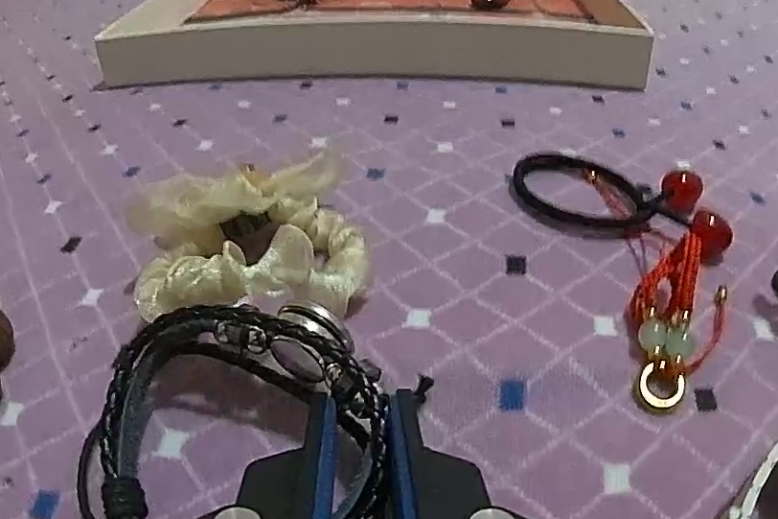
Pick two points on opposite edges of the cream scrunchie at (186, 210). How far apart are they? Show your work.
True span ≈ 6.0 cm
Edges: (165, 249), (359, 232)
Apparent span = sqrt((359 - 165)^2 + (249 - 232)^2) = 195 px
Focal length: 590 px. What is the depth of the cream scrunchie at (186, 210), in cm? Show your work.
Distance = focal length * true span / apparent span = 590 * 6.0 / 195 = 18.2 cm
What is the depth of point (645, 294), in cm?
14.9
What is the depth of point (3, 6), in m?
0.698
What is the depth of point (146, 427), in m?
0.140
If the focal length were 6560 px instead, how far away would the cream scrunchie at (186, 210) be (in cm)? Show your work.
Distance = focal length * true span / apparent span = 6560 * 6.0 / 195 = 201.8 cm
